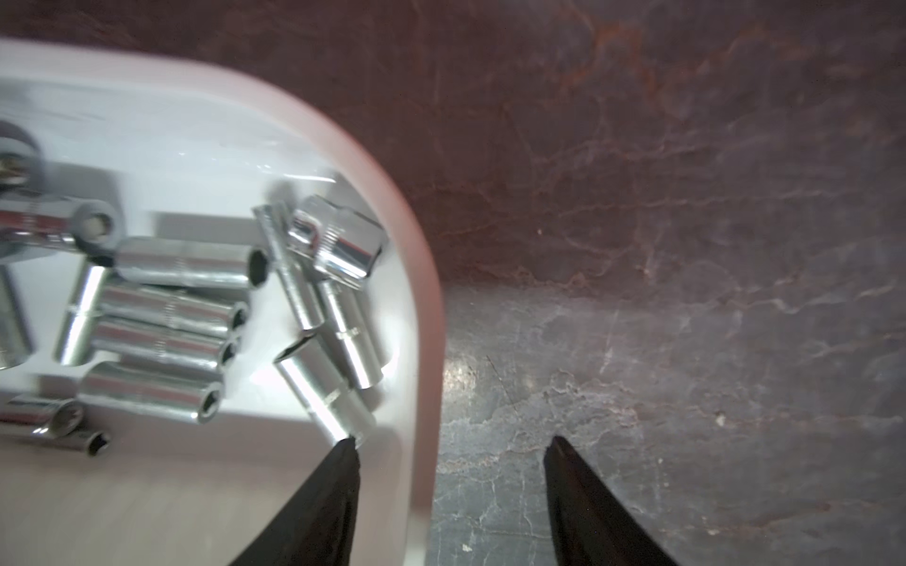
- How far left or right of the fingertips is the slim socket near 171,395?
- 11.6 cm to the left, approximately.
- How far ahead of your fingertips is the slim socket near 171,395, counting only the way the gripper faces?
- Around 3.5 cm forward.
